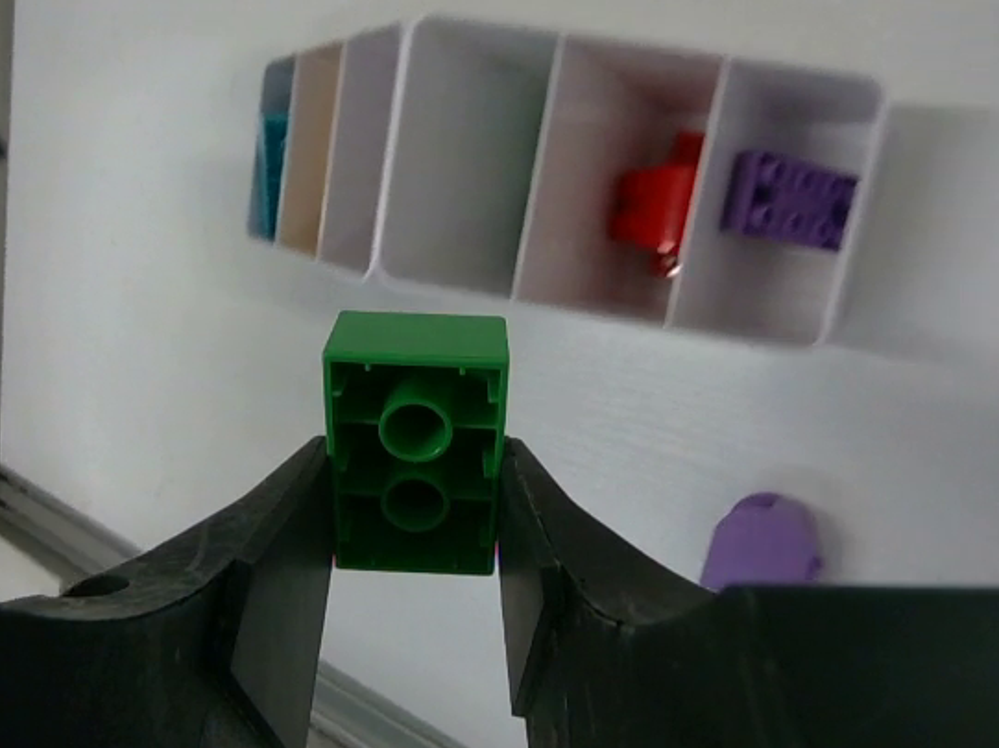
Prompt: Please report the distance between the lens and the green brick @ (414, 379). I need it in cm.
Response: 12.9 cm.

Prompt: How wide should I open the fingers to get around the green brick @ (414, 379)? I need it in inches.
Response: 1.2 in.

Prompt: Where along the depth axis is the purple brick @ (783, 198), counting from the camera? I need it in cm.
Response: 26.9 cm.

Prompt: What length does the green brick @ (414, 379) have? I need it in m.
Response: 0.049 m.

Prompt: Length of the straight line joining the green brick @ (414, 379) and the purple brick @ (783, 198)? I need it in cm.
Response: 20.3 cm.

